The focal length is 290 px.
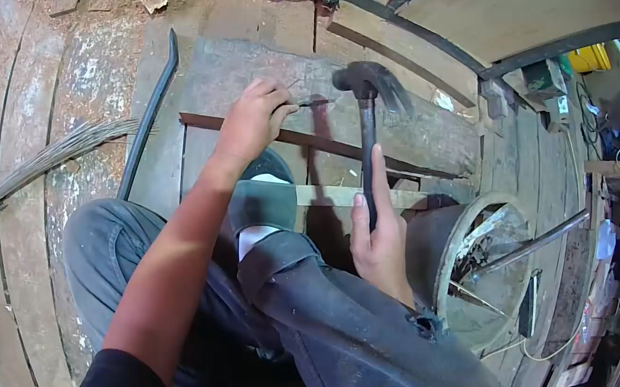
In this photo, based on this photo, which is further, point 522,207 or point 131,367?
point 522,207

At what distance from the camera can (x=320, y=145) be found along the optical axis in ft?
1.59

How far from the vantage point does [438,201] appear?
601 mm

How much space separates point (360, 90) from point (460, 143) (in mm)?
344

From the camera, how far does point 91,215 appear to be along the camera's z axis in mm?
288

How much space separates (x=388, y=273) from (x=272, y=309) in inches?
5.46

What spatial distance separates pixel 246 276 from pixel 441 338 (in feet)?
0.88

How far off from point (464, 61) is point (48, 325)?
1108 mm

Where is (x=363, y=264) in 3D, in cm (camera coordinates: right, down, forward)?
(6.2, 7.8, 31.4)

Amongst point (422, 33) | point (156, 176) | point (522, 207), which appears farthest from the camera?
point (522, 207)

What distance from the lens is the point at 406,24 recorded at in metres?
0.52

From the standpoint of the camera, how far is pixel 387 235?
30.7cm

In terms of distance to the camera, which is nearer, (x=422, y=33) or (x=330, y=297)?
(x=330, y=297)

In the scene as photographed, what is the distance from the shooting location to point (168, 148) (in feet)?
1.44

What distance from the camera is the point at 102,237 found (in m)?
0.28

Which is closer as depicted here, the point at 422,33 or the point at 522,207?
the point at 422,33

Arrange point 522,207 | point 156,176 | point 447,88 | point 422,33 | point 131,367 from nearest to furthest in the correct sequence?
point 131,367 → point 156,176 → point 422,33 → point 447,88 → point 522,207

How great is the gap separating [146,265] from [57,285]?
387mm

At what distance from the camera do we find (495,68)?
56.0 centimetres

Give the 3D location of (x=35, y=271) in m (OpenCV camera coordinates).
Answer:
(-0.535, 0.132, 0.356)

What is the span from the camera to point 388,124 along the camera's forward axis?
0.47m

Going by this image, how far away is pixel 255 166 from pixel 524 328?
974 mm

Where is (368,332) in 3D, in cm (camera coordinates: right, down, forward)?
(5.3, 11.6, 22.1)
